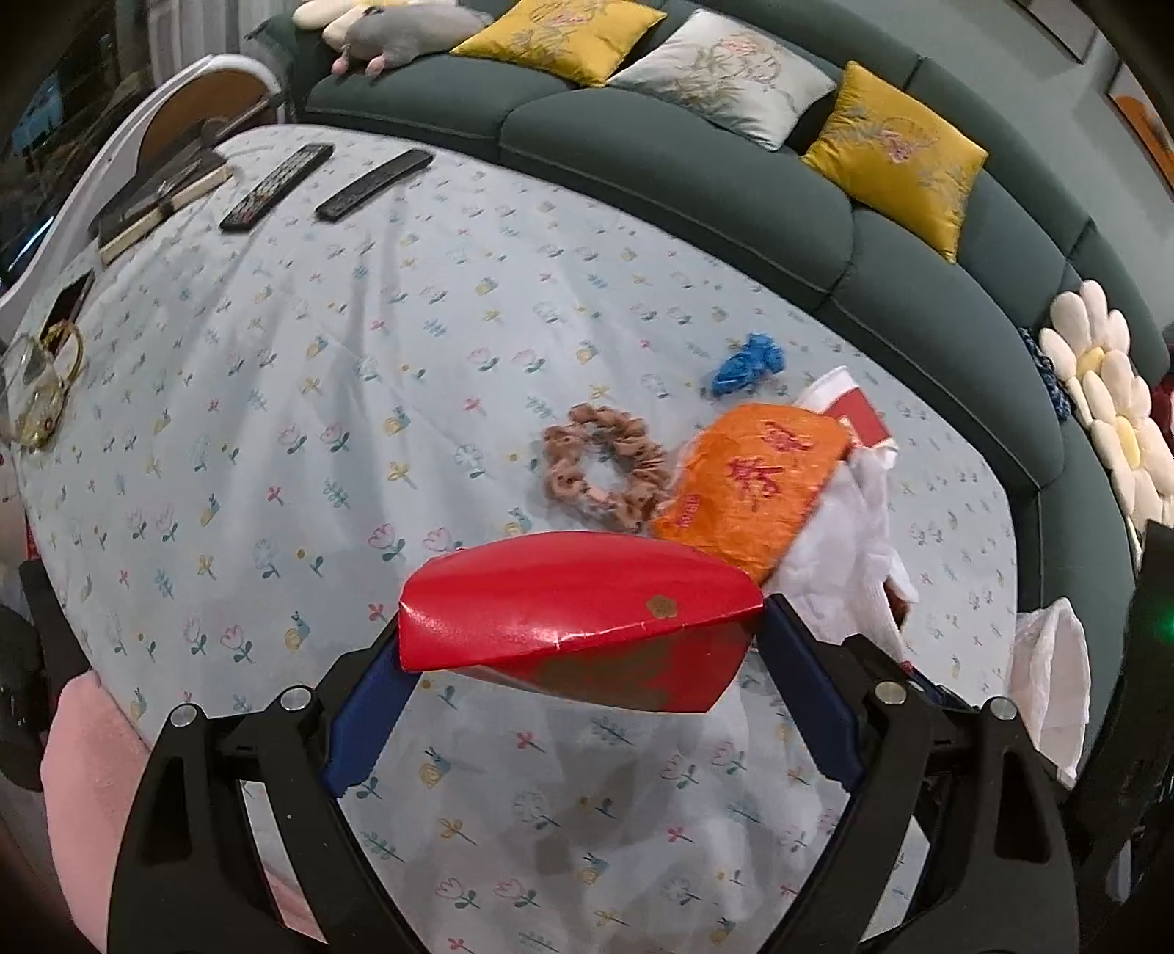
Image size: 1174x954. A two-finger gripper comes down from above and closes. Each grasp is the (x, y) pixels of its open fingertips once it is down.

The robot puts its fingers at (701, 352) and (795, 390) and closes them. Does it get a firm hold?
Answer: Yes

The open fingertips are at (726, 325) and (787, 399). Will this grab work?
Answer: Yes

